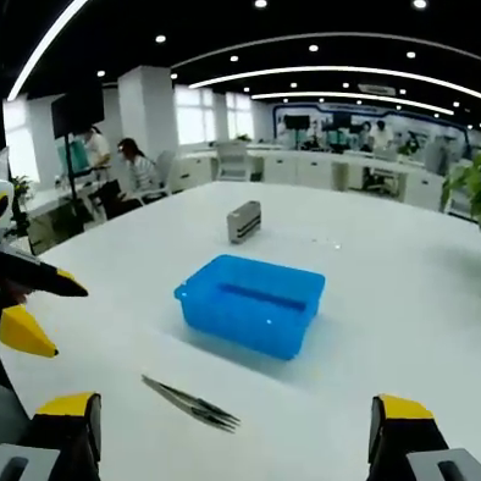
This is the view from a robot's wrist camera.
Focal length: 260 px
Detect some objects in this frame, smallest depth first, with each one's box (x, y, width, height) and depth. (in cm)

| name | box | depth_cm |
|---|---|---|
| blue plastic basket | [175, 255, 150, 105] | 36.1 |
| gray metal box | [227, 200, 34, 44] | 55.9 |
| black monitor | [51, 84, 54, 54] | 133.4 |
| green potted plant | [9, 176, 23, 61] | 208.1 |
| gray mesh chair | [216, 140, 37, 42] | 293.9 |
| black monitor | [332, 112, 20, 17] | 458.7 |
| black monitor | [284, 115, 26, 16] | 485.2 |

